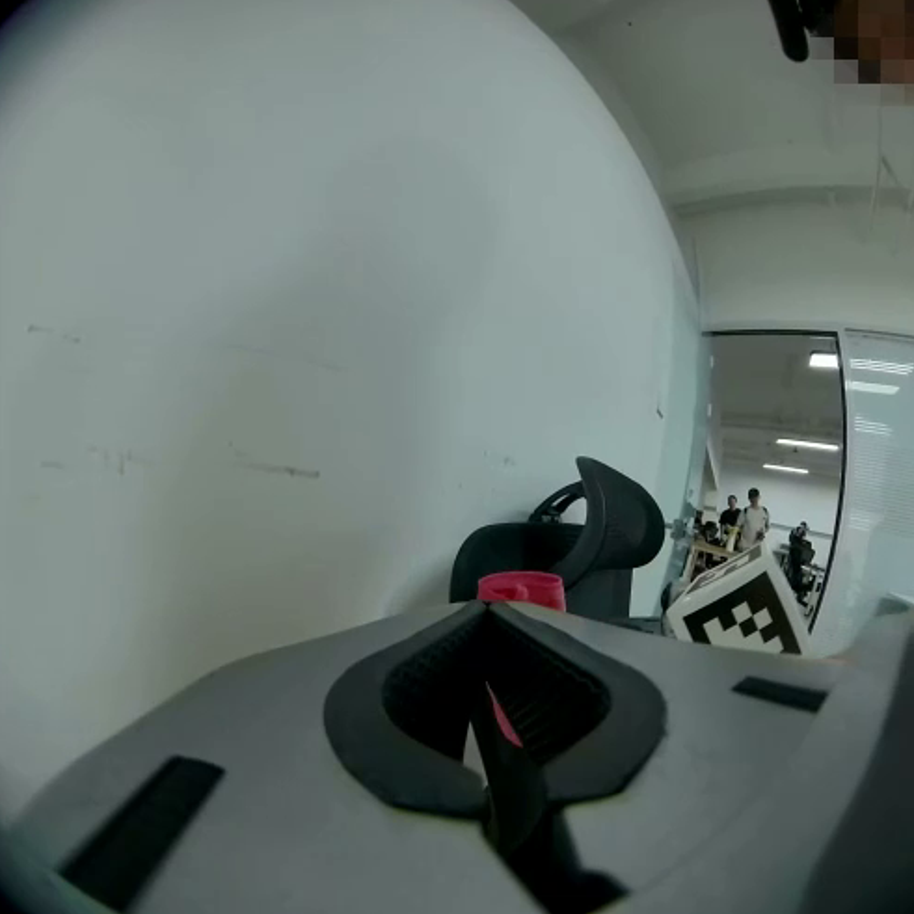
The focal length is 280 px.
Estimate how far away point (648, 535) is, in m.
0.463
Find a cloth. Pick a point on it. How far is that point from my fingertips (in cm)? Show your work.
Where the fingertips would meet: at (503, 592), depth ≈ 11.0 cm
Cloth: at (522, 589), depth ≈ 19.8 cm
Forward = object depth - fingertip depth = 19.8 - 11.0 = 8.8 cm
Right of the fingertips ≈ 2.1 cm
Down from the fingertips ≈ 4.0 cm
Total distance = √(forward² + right² + down²) = √(8.8² + 2.1² + 4.0²) = 9.9 cm
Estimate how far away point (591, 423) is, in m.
0.568
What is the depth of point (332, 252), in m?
0.216
